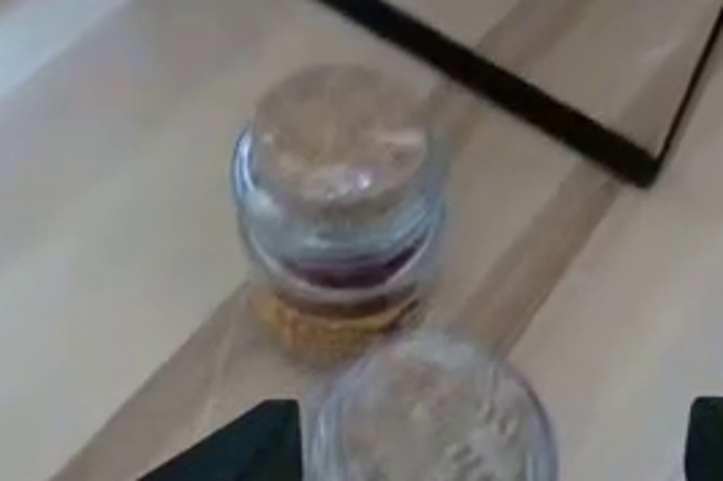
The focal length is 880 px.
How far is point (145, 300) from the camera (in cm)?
20.2
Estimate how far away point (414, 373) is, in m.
0.13
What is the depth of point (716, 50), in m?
0.24
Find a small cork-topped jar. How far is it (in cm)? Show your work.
Position in the image: (341, 164)
Opposite edges: (239, 227), (441, 196)
Size in the image = √((441 − 239)² + (227 − 196)²) = 204 px
Real size ≈ 3.6 cm
Distance = focal length × real size ÷ size in the image = 880 × 3.6 ÷ 204 = 15.5 cm
